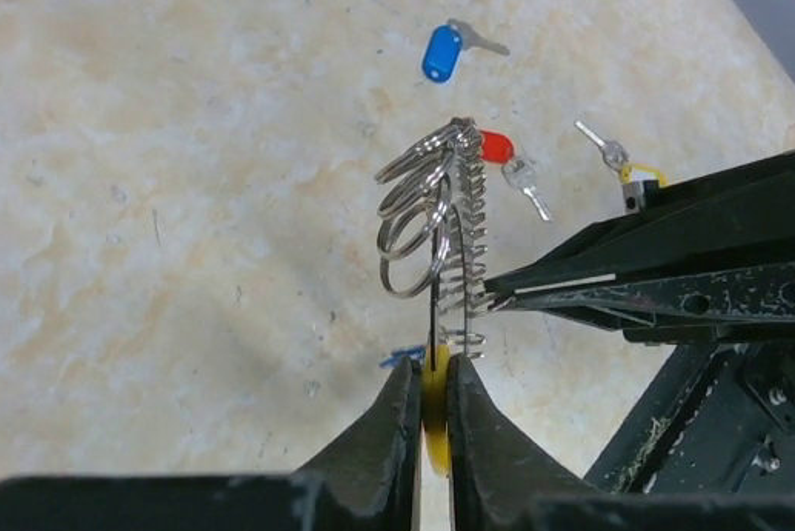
Relative to the red key near (x=495, y=148), is the gripper positioned on the left or the right in this image? Return JSON.
=> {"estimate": "left"}
To get to the blue key near (x=445, y=42), what vertical direction in the photo does the red key near (x=495, y=148) need to move in? Return JSON.
=> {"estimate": "up"}
Would the gripper's fingertips be past the red key near (x=495, y=148) after a 4.6 inches push forward? Return JSON.
=> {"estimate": false}
